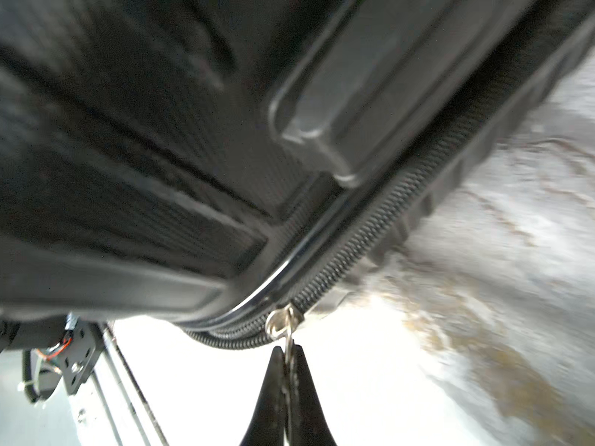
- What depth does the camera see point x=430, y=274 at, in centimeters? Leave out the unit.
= 16.2
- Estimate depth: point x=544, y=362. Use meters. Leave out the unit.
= 0.127
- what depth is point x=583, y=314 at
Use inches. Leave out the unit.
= 4.9
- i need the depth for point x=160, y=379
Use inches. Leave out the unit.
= 10.0
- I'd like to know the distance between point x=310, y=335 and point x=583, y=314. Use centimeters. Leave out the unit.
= 15.0
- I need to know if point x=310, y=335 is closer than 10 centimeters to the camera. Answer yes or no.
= No.
